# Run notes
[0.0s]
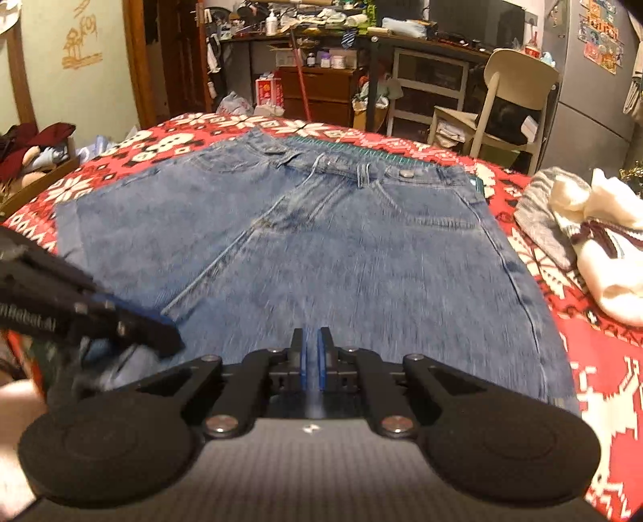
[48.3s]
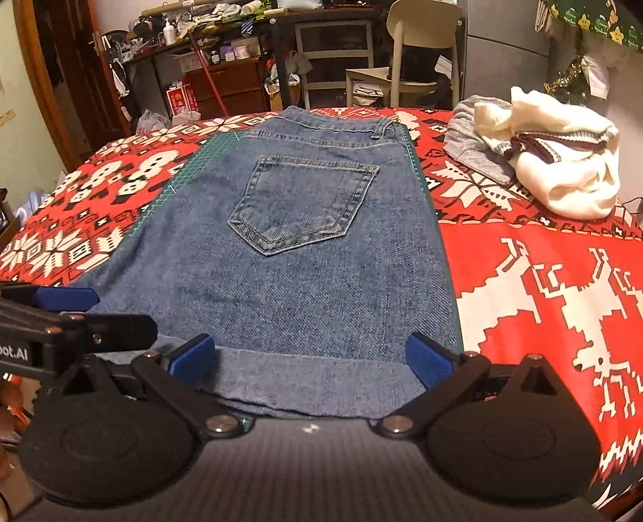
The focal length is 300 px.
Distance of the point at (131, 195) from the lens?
About 33.6 cm.
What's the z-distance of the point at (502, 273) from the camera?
Approximately 18.6 cm.
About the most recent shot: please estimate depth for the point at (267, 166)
Depth: 28.3 cm.
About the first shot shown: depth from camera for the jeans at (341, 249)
That's 22.3 cm.
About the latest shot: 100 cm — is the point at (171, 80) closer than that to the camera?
No
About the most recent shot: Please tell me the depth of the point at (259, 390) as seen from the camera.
That's 12.7 cm.
